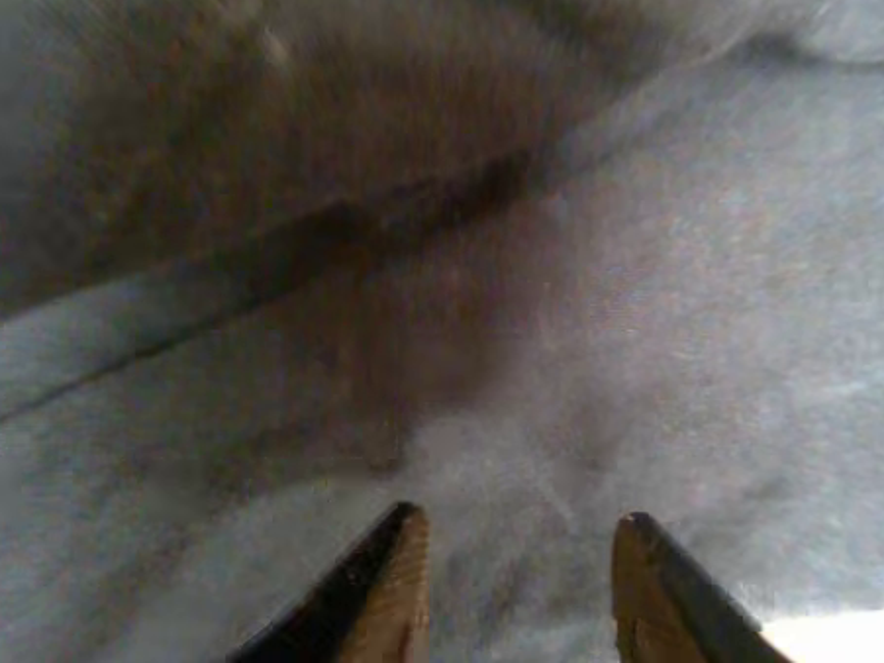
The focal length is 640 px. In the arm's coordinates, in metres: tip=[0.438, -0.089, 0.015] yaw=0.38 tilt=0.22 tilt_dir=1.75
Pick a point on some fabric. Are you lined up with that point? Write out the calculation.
Fabric: pixel (837, 310)
Spot straight below the gripper: (515, 473)
Error right in the image: about 0.055 m
Error up in the image: about 0.031 m
Image right, in the arm's axes = (cos(yaw), sin(yaw)) = (cos(0.38), sin(0.38)) = (0.929, 0.371)
Image up, in the arm's axes = (-sin(yaw), cos(yaw)) = (-0.371, 0.929)
Move = error right * image right + error up * image up = 0.055 * (0.929, 0.371) + 0.031 * (-0.371, 0.929) = (0.040, 0.049) m
New position = tip + move = (0.438, -0.089) + (0.040, 0.049) = (0.478, -0.040) m
Distance to move = sqrt(0.040^2 + 0.049^2) = 0.063 m
Lined up (within 0.02 m)? 0.063 >= 0.02, so no
